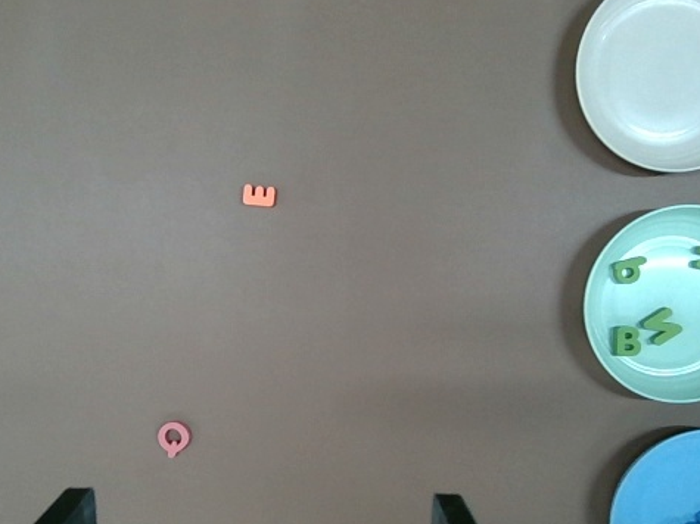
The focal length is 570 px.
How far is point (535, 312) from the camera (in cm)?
59.1
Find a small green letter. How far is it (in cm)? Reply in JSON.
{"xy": [625, 270], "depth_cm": 57.7}
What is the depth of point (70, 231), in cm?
59.7
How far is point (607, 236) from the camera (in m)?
0.584
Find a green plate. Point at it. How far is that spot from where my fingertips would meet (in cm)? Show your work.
Where the fingertips would meet: at (265, 520), depth: about 16.4 cm
Green plate: at (677, 320), depth: about 58.4 cm
Ahead = object depth - fingertip depth = 58.4 - 16.4 = 42.0 cm
Right of the fingertips: about 39.8 cm
Down from the fingertips: about -4.7 cm
Distance = sqrt(ahead^2 + right^2 + down^2) = sqrt(42.0^2 + 39.8^2 + (-4.7)^2) = 58.1 cm
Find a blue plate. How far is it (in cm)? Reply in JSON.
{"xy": [690, 501], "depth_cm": 59.7}
